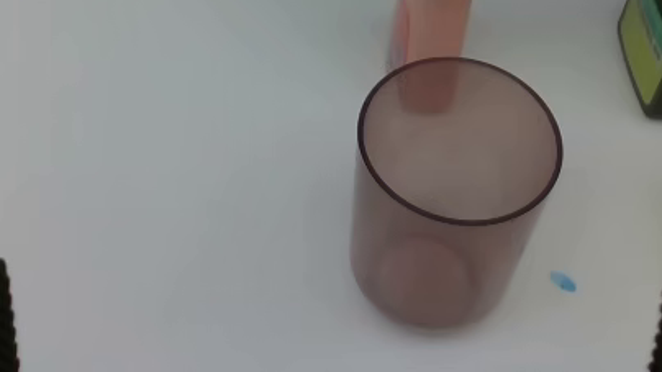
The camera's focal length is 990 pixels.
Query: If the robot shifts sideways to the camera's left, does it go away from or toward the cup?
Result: Away from
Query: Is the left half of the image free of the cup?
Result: Yes
